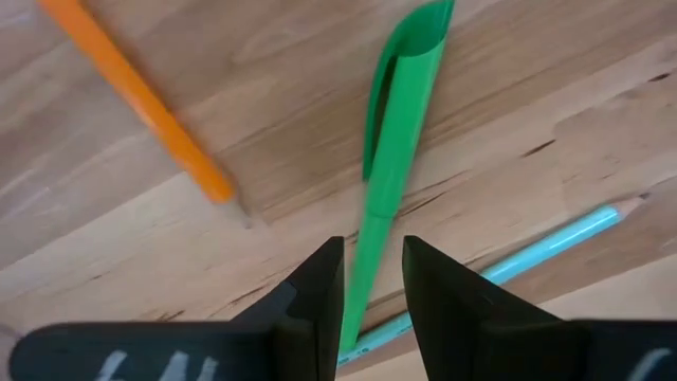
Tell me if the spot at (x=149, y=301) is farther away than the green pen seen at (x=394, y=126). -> Yep.
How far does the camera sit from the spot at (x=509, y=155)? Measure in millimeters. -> Roughly 119 mm.
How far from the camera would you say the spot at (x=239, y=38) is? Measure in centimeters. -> Roughly 9.3 cm.
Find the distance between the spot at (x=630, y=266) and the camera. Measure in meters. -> Roughly 0.155 m.
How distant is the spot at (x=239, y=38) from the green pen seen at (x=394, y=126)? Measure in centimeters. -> Roughly 4.9 cm.
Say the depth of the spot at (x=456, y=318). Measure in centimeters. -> Roughly 6.7 cm.
